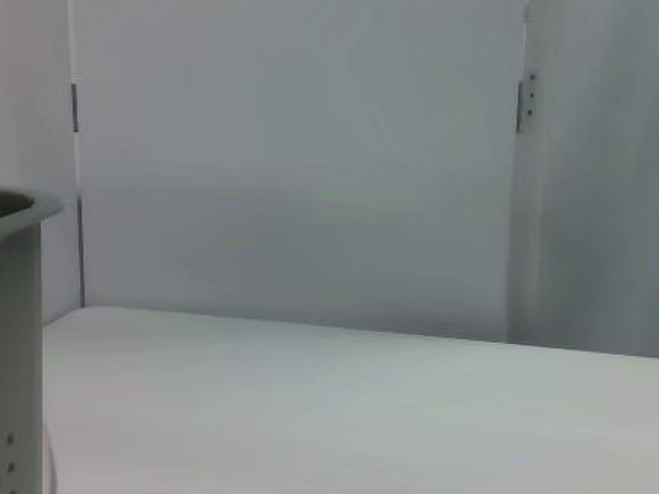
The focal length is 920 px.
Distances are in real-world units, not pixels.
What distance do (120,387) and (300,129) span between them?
26.9 cm

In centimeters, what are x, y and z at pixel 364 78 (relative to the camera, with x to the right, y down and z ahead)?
(2.9, -14.1, 76.8)

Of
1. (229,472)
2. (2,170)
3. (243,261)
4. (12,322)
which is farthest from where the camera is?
(243,261)

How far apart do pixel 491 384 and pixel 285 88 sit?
0.299m

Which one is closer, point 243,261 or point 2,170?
point 2,170

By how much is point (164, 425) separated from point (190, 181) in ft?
0.912

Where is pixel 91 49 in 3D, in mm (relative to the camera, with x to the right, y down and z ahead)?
(-206, -172, 796)

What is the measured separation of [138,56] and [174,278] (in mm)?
199

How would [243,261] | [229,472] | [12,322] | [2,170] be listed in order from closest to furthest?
[12,322]
[229,472]
[2,170]
[243,261]

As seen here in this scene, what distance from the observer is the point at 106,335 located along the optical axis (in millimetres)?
764

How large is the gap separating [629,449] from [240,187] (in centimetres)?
38.9

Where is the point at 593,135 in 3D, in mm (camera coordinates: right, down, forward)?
(215, -91, 763)

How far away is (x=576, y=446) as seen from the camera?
582 mm

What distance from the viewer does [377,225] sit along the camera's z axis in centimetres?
79.5

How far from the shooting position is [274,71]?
778 mm

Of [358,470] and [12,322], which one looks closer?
[12,322]

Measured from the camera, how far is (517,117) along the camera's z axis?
2.491ft

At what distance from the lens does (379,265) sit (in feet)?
2.636

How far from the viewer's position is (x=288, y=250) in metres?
0.813

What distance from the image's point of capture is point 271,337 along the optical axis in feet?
2.519

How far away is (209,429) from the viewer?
59.1cm

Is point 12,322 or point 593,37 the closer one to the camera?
point 12,322

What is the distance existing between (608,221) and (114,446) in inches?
17.60
